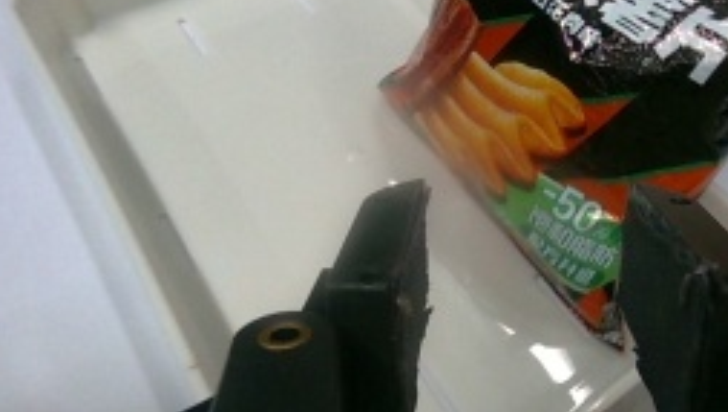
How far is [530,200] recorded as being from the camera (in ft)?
0.72

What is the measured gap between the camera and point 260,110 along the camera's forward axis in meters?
0.32

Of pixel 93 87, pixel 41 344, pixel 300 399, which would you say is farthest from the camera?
pixel 93 87

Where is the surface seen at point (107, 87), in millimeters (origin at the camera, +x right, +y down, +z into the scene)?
(-126, -59, 337)

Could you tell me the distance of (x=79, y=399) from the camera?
0.824 ft

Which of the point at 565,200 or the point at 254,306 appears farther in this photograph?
the point at 254,306

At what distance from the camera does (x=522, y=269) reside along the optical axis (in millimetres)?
263

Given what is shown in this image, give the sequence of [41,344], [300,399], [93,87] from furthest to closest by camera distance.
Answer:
[93,87] > [41,344] > [300,399]

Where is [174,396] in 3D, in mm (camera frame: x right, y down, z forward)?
(-70, 71, 247)

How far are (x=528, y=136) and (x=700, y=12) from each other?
0.07 m

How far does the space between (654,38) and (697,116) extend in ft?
0.09

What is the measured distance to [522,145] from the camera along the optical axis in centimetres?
21.4

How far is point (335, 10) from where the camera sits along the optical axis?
1.185ft

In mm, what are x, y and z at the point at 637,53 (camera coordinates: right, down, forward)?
(83, -47, 180)

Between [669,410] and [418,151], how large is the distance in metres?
0.23

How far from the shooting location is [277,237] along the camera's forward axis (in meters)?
0.28

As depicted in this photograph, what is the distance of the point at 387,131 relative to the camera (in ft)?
1.02

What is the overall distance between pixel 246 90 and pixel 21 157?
10.5 cm

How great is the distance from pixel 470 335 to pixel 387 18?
193 mm

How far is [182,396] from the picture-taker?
24.7 cm

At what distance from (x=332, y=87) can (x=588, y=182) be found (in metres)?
0.16

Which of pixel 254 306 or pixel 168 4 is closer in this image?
pixel 254 306

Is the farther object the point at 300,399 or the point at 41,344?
the point at 41,344
